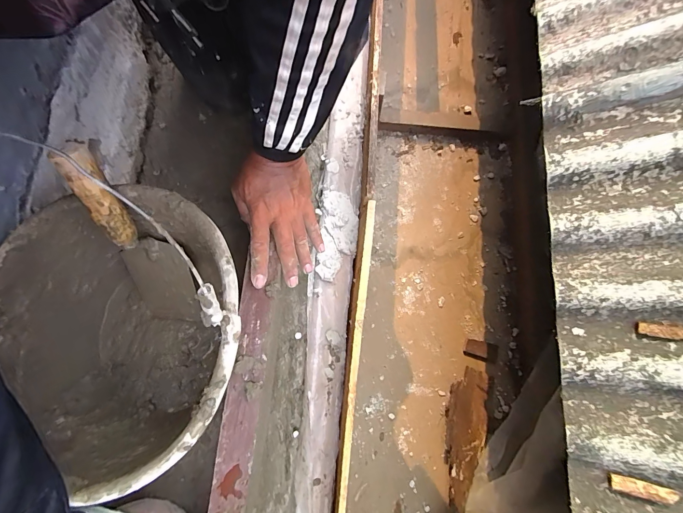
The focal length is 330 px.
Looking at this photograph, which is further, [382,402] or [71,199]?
[382,402]

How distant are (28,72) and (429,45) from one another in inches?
40.93

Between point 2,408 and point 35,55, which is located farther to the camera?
point 35,55

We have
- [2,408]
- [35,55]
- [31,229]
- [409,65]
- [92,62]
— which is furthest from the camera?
[409,65]

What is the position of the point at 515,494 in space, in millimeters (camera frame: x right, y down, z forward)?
(354, 485, 673)

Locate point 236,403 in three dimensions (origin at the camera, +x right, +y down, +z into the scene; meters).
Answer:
(-0.131, 0.183, 0.406)

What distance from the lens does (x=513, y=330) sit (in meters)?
0.839

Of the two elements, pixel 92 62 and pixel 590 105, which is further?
pixel 92 62

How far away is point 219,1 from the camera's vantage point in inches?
14.49

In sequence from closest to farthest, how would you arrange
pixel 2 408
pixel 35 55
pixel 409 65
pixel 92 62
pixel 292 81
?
1. pixel 2 408
2. pixel 292 81
3. pixel 35 55
4. pixel 92 62
5. pixel 409 65

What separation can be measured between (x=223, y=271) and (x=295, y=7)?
0.796 feet

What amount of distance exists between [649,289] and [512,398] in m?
0.578

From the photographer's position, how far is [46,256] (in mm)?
380

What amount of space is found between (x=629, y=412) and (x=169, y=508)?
0.573m

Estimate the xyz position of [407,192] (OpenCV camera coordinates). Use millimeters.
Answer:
(183, -177, 927)

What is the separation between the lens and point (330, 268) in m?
0.558

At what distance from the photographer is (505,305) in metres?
0.858

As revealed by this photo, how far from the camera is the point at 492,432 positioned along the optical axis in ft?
2.538

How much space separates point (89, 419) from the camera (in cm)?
38.7

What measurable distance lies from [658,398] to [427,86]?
0.967 meters

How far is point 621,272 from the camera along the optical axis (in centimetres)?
35.1

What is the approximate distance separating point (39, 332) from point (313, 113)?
41.6 centimetres

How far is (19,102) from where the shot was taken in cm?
37.8
